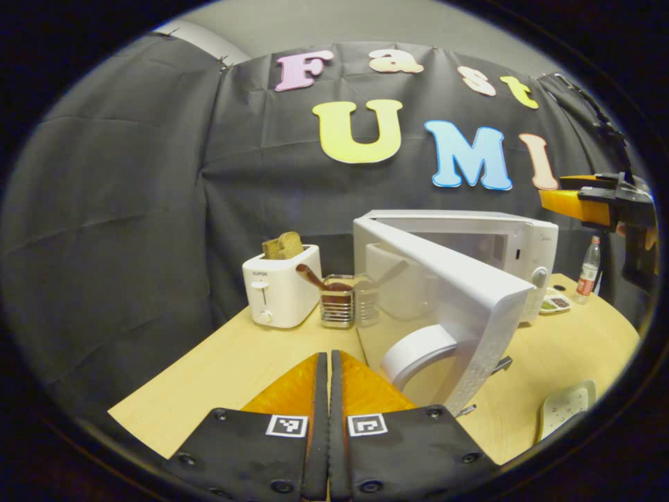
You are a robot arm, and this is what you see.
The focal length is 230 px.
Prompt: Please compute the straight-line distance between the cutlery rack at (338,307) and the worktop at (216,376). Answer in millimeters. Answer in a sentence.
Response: The Euclidean distance from the cutlery rack at (338,307) to the worktop at (216,376) measures 305 millimeters.

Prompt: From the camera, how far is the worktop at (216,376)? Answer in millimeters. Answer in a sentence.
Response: The image puts the worktop at (216,376) at a depth of 293 millimeters.

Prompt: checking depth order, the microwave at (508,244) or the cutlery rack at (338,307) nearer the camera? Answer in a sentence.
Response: Between the microwave at (508,244) and the cutlery rack at (338,307), the one that comes first in depth is the microwave.

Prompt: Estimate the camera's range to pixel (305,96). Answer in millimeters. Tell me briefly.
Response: The range from the camera to pixel (305,96) is 704 millimeters.

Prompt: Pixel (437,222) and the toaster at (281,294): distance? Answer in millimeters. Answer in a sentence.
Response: The Euclidean distance from pixel (437,222) to the toaster at (281,294) measures 346 millimeters.

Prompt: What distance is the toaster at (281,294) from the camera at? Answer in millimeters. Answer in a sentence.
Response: The toaster at (281,294) has a depth from the camera of 450 millimeters.

